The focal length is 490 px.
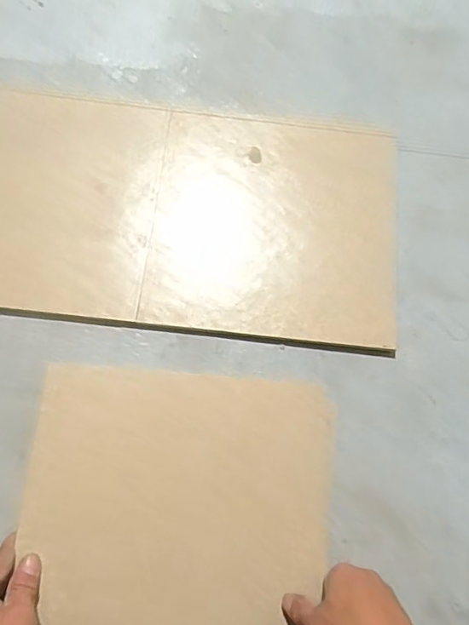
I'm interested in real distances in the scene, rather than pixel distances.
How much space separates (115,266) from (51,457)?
8.69 inches

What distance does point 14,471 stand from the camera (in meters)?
0.516

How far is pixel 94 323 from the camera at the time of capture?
0.562 m

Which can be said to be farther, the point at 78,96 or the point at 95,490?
the point at 78,96

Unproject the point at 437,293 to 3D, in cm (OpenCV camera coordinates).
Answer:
(24.6, -2.3, 59.7)

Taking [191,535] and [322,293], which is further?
[322,293]

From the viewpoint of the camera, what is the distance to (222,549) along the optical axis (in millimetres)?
492

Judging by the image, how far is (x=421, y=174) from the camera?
645 millimetres

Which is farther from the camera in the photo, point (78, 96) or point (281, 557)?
point (78, 96)

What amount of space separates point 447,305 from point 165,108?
1.431 feet

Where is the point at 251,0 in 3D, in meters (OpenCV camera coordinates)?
(0.024, -0.448, 0.705)

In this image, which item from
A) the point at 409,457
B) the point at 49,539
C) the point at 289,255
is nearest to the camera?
the point at 49,539

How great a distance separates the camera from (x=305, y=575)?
48.2cm

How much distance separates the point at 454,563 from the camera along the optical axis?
0.510 meters

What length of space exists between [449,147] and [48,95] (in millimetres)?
531

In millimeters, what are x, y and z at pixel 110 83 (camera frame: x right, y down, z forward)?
(-167, -308, 663)

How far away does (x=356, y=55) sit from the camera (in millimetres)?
694

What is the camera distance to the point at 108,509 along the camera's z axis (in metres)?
0.493

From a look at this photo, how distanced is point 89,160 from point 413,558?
583mm

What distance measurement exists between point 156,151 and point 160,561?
0.471 m

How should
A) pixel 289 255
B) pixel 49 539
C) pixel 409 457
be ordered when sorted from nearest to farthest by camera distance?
pixel 49 539 → pixel 409 457 → pixel 289 255

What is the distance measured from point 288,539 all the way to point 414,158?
49.4 centimetres

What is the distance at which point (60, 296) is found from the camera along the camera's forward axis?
56.2 centimetres
